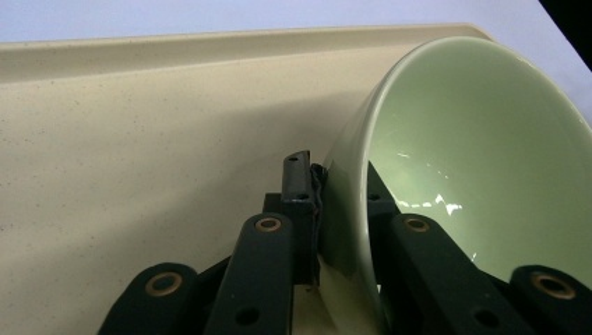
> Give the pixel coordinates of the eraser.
not in view
